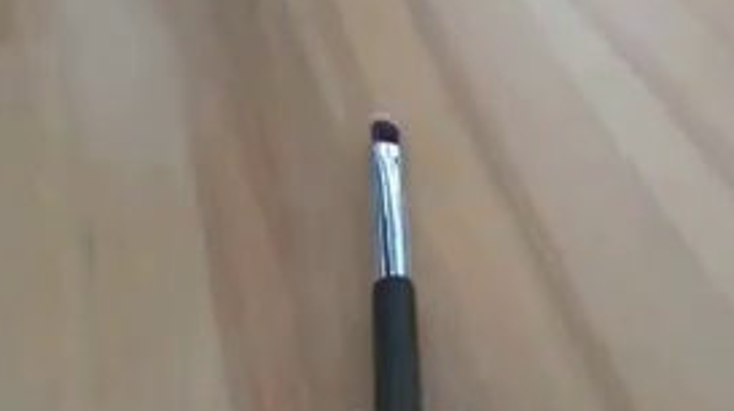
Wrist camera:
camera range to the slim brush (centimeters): 13.4
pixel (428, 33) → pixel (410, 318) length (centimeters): 7.0
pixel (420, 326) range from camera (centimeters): 12.7
